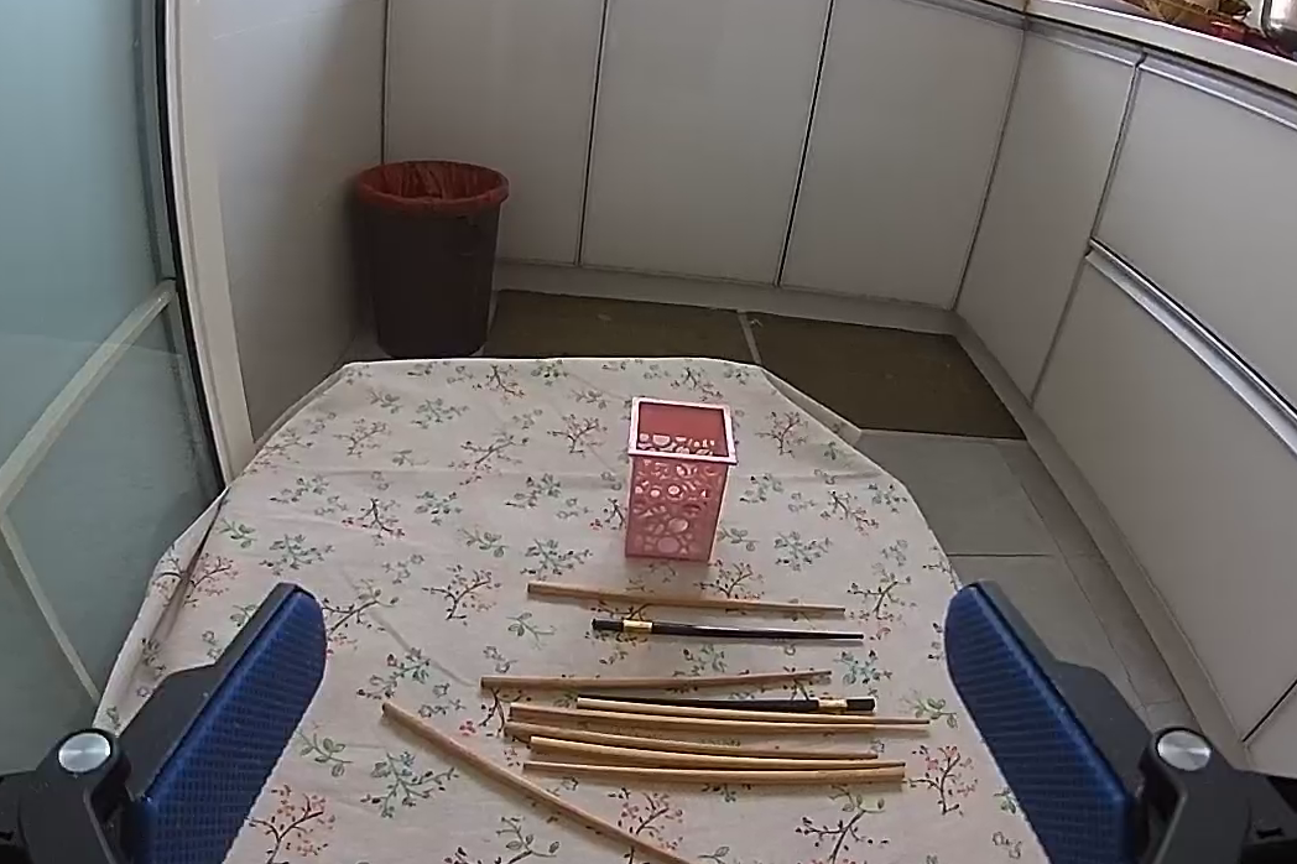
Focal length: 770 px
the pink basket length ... 12.2 centimetres.
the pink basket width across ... 6.9 centimetres.
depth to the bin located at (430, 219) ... 114.3 centimetres.
